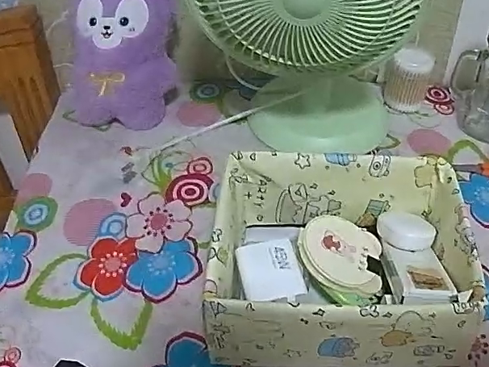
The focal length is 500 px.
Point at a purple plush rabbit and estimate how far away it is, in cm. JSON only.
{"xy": [121, 44], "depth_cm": 51.2}
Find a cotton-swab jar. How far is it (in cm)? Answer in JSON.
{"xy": [411, 80], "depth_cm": 60.4}
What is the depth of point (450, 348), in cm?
35.6
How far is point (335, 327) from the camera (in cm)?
32.8
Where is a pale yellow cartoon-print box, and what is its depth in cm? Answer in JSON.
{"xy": [340, 342], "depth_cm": 34.6}
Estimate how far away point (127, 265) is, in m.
0.45
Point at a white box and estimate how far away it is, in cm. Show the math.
Position in the image: (269, 268)
Opposite edges: (239, 276), (299, 264)
Apparent size = sqrt((299 - 239)^2 + (276 - 264)^2) = 61 px
Real size ≈ 4.7 cm
Distance = focal length * real size / apparent size = 500 * 4.7 / 61 = 38.5 cm
